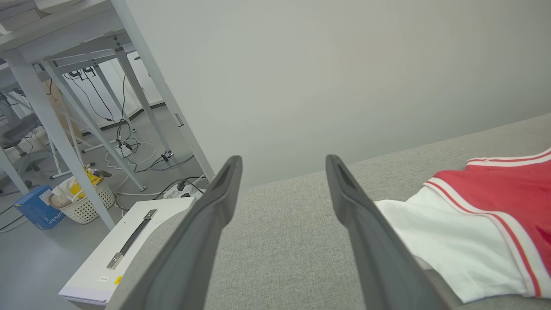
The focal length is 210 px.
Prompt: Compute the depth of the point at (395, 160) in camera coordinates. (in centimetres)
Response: 32.3

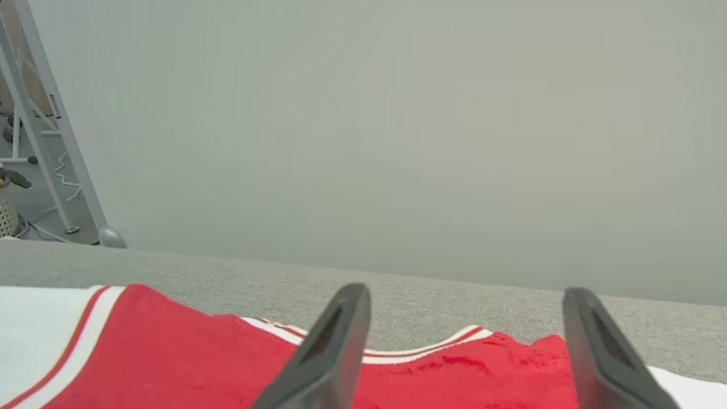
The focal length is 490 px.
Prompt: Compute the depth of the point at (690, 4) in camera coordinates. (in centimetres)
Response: 41.5

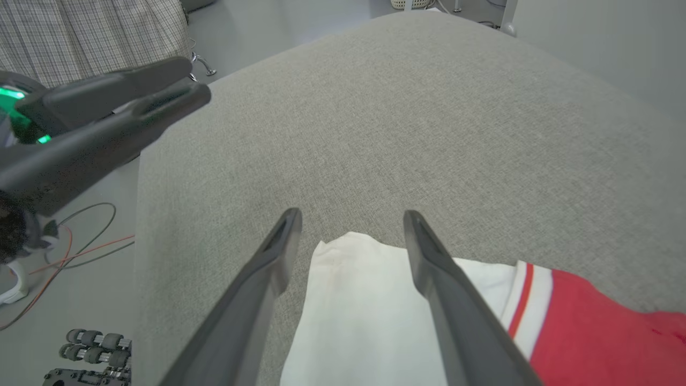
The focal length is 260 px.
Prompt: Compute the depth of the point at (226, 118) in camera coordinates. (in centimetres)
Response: 30.9

